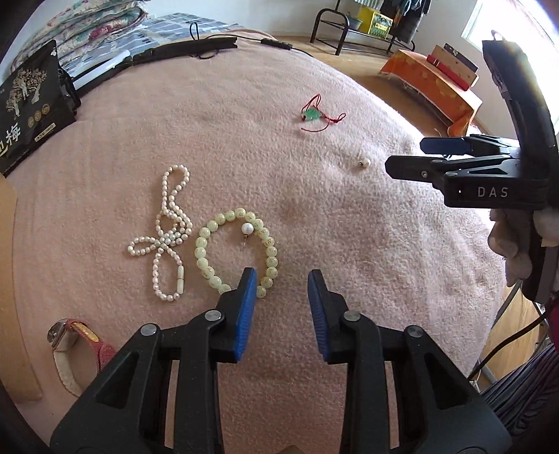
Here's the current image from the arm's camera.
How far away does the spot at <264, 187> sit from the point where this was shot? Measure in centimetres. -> approx. 16.9 centimetres
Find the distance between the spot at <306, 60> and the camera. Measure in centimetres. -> approx. 33.0 centimetres
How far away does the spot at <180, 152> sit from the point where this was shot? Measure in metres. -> approx. 0.172 metres
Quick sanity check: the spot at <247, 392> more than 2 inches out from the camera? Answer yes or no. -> yes
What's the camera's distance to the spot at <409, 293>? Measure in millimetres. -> approx. 145 millimetres
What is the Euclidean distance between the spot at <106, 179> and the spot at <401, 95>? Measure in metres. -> approx. 1.628 metres
